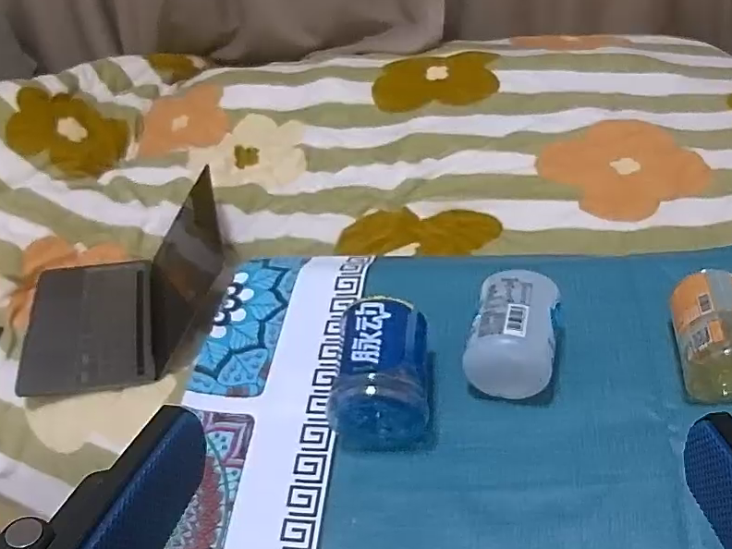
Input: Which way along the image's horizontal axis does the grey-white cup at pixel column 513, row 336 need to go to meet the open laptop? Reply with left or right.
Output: left
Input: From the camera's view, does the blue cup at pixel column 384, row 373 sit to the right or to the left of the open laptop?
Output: right
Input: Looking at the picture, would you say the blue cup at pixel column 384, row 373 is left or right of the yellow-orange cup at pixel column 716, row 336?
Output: left
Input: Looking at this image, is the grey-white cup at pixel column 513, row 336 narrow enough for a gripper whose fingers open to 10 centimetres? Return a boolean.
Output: true
